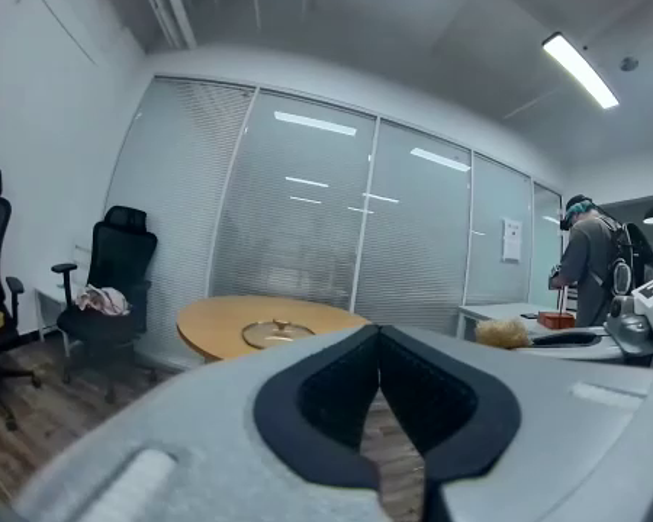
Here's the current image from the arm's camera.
the point at 492,132 depth estimate = 1.83 meters
point-to-point distance the point at 460,100–the point at 492,132 = 0.58 meters
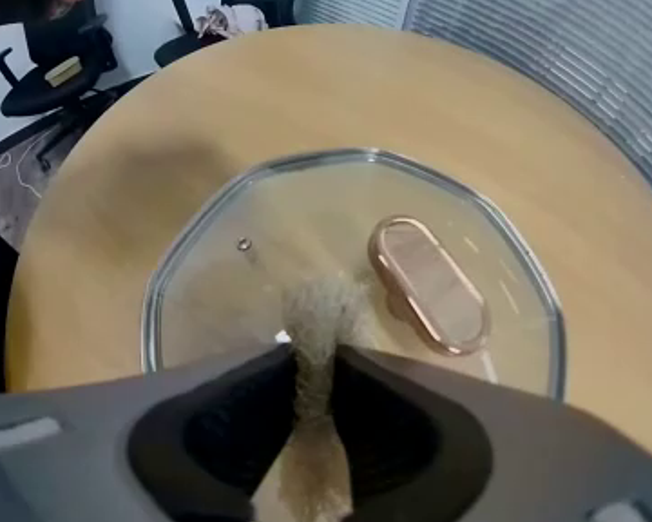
the copper-coloured oval handle @ 430,285 depth estimate = 0.12 meters
point-to-point distance the copper-coloured oval handle @ 430,285–the point at 234,272 = 0.13 meters
